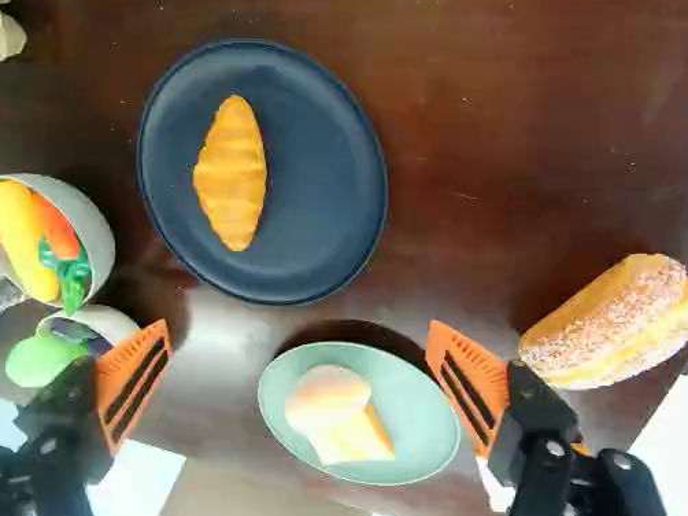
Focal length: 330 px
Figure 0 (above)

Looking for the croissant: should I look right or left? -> left
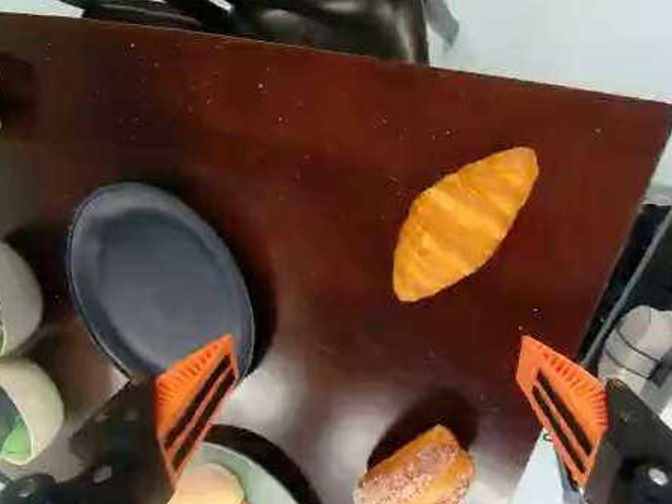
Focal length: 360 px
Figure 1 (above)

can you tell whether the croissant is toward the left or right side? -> right
